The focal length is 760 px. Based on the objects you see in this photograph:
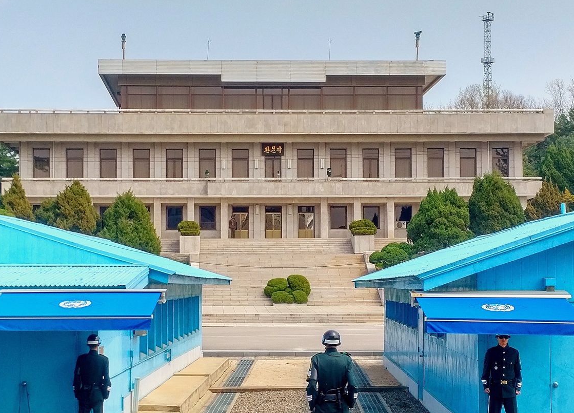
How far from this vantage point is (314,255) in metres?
52.2

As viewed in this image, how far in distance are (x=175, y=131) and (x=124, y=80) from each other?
8.02 m

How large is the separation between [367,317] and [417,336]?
898 inches

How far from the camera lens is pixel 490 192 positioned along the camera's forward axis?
47.6 meters

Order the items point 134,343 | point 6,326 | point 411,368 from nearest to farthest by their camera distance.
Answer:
point 6,326
point 134,343
point 411,368

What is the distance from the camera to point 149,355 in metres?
15.7

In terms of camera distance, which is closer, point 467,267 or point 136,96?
point 467,267

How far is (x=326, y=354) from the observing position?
30.9 feet

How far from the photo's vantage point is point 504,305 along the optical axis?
35.9 ft

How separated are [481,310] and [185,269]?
34.1 ft

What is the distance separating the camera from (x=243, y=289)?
45.9 metres

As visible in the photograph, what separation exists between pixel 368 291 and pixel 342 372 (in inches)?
1449

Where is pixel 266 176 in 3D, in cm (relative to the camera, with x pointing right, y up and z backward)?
(-165, 238, -6043)

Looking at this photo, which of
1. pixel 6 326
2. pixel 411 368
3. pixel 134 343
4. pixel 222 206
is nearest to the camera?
pixel 6 326

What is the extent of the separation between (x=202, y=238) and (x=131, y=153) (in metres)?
8.84

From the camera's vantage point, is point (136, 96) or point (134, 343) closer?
point (134, 343)

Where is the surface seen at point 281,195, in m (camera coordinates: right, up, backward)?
(-0.43, 0.86, -57.40)

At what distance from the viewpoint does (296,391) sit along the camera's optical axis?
18.8 meters

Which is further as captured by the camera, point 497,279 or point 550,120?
point 550,120

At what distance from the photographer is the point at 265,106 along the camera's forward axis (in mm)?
62956

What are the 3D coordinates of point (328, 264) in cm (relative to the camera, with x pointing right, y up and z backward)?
(274, -391, -5045)

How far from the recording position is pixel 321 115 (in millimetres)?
59146

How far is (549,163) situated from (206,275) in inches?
2033
